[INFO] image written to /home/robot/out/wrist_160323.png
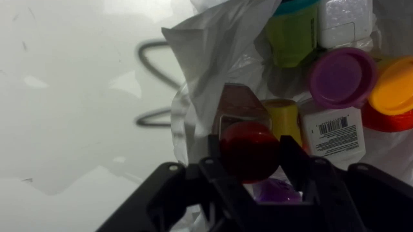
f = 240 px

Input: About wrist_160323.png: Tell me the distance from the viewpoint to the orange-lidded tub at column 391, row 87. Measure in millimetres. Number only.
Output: 194
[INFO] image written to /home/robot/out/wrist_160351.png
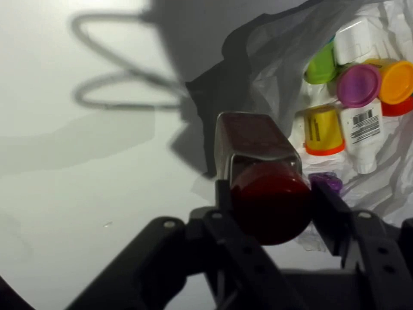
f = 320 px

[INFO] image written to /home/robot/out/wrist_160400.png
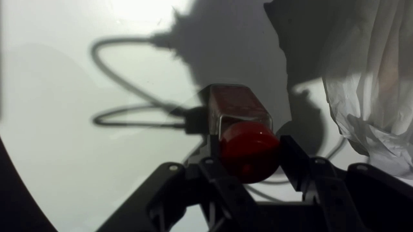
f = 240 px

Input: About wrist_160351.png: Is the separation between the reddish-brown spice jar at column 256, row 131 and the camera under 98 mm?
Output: No
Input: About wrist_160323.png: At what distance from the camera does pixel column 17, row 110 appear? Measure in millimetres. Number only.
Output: 265
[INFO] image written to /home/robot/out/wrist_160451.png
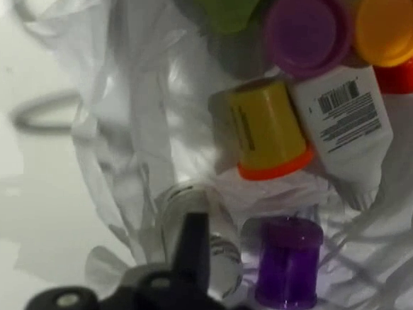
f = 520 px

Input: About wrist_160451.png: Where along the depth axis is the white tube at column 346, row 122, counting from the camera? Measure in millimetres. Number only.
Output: 334
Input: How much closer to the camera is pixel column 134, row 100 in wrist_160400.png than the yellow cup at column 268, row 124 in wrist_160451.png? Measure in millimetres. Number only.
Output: 69
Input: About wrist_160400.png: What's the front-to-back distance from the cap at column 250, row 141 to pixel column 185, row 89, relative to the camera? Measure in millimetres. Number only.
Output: 94
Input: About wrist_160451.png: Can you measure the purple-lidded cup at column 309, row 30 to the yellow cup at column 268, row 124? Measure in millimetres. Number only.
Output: 63
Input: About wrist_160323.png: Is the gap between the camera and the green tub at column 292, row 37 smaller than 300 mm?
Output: Yes
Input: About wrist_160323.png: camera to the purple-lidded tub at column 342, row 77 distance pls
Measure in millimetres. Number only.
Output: 194
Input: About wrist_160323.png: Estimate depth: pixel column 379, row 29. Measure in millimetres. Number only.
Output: 218
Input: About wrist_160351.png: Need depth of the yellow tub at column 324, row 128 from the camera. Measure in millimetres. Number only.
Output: 395
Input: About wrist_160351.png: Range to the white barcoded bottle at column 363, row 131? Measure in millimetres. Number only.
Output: 410
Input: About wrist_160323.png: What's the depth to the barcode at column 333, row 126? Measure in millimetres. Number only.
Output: 231
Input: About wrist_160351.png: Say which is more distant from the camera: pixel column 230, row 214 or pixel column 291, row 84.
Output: pixel column 291, row 84
